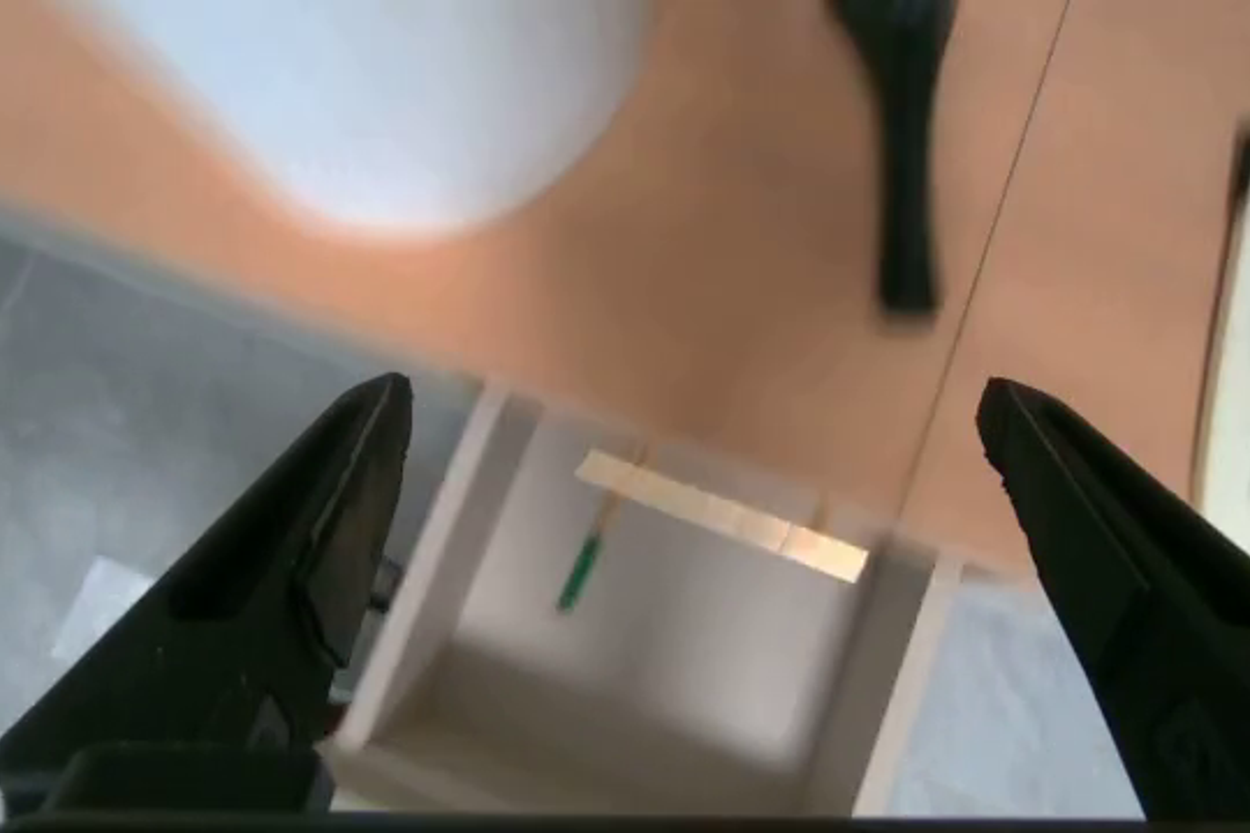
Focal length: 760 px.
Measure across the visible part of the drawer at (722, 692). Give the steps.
Real span ≈ 35.1 cm
Edge pixels: (404, 587), (896, 750)
Span in the image = √((896 - 404)² + (750 - 587)²) = 518 px
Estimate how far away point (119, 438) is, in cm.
105.6
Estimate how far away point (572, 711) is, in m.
0.644
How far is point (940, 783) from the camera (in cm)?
99.5
